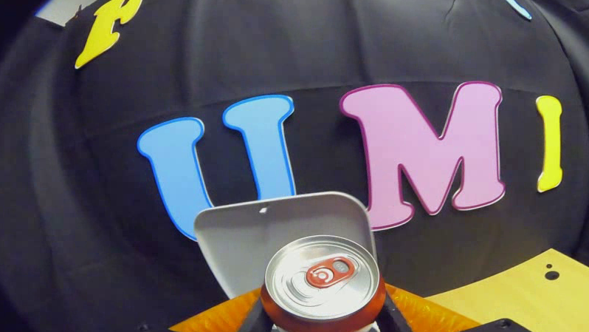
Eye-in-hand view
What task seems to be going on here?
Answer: Grasping or moving a drink can
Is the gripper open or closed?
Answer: Partly open, around a can
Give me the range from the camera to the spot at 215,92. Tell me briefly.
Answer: It's 415 millimetres away.
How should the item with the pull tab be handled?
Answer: Grip it gently and keep it upright
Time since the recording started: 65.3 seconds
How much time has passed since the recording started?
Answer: 65.3 seconds have passed since the recording started.
